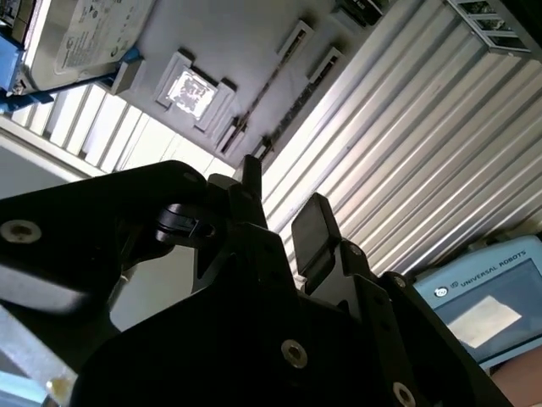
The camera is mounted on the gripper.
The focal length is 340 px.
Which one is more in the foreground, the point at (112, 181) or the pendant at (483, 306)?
the point at (112, 181)
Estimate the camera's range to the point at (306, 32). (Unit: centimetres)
28.7 cm
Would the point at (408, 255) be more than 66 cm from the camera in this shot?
no
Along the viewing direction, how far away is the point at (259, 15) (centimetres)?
29.8 cm
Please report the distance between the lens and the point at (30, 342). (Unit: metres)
0.061 m
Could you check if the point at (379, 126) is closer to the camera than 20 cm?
no
